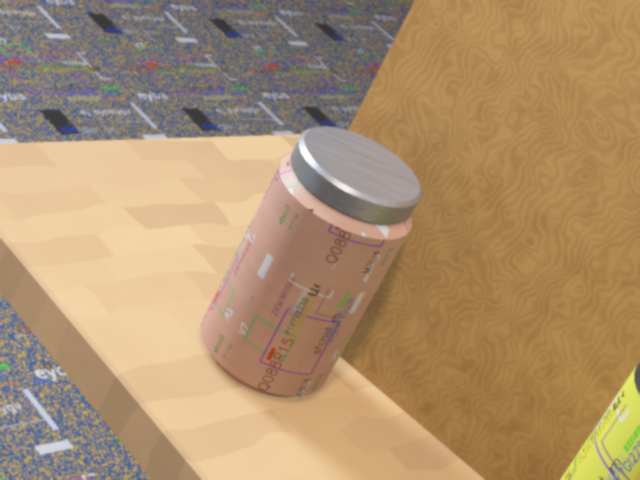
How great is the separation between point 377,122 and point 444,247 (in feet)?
0.256

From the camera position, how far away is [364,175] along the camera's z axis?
0.818m

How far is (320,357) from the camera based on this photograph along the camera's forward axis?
85.1 centimetres

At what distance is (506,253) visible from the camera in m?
0.853

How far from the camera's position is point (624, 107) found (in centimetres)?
80.1

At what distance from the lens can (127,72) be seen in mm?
3065

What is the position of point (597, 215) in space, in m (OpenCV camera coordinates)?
(0.141, -0.012, 0.819)

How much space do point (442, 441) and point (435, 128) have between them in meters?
0.175

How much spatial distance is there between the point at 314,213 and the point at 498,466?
7.28 inches

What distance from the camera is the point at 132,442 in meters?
0.816

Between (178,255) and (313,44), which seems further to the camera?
(313,44)

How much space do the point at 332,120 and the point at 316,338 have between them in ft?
8.099

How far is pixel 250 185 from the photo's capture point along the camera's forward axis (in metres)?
1.052

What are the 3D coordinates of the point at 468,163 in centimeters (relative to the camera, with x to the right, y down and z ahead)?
(7.9, -4.1, 85.6)

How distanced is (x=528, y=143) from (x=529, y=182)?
0.067ft

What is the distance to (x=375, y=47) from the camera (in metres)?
3.733

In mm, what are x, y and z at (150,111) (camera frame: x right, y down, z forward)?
(-313, -237, 2972)

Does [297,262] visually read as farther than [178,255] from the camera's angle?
No

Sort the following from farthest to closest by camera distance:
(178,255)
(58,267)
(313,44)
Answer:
(313,44), (178,255), (58,267)

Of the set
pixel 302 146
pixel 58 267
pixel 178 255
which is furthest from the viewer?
pixel 178 255

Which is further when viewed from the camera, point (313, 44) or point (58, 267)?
point (313, 44)

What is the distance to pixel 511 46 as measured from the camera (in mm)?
829

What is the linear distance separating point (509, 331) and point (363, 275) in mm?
92
